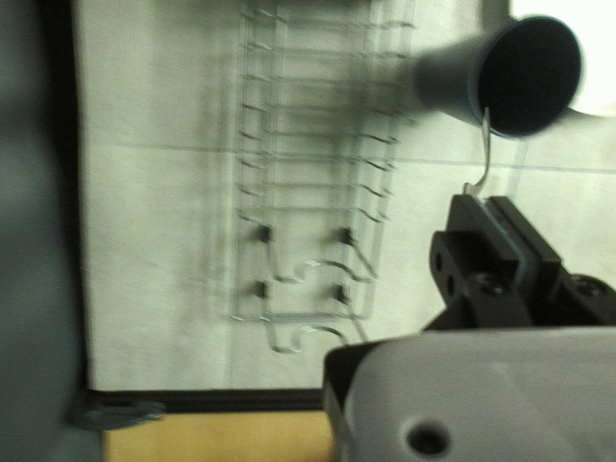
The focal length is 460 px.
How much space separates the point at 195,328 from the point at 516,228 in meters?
0.46

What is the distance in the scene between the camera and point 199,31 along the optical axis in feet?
1.44

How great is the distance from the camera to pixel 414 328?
1.890ft

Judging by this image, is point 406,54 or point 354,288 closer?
point 406,54

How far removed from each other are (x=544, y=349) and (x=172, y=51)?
44.5 cm

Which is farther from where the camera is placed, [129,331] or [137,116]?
[129,331]

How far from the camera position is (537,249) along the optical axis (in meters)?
0.12

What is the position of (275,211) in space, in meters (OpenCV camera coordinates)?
(-0.036, -0.021, 0.502)

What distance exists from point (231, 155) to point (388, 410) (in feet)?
1.41

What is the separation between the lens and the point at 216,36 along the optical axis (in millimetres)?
442

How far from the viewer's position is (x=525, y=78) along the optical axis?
405 mm

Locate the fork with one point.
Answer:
(487, 152)

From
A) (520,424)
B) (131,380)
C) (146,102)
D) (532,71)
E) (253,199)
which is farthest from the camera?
(131,380)

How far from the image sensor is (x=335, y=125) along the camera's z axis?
48.3 centimetres

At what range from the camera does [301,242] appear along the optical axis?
518 mm

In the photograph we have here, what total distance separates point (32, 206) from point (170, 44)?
0.20 meters

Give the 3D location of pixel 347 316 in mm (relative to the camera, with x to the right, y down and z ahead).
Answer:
(47, 103, 557)

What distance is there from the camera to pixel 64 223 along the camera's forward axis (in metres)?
0.49
